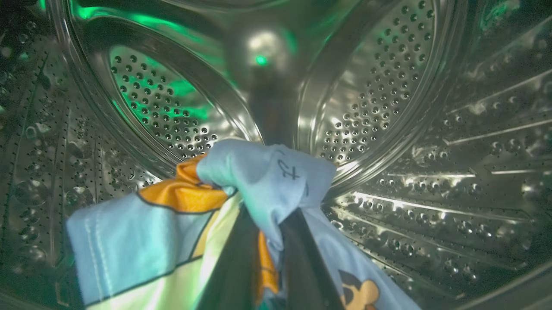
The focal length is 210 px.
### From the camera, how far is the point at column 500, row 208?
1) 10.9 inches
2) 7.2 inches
2

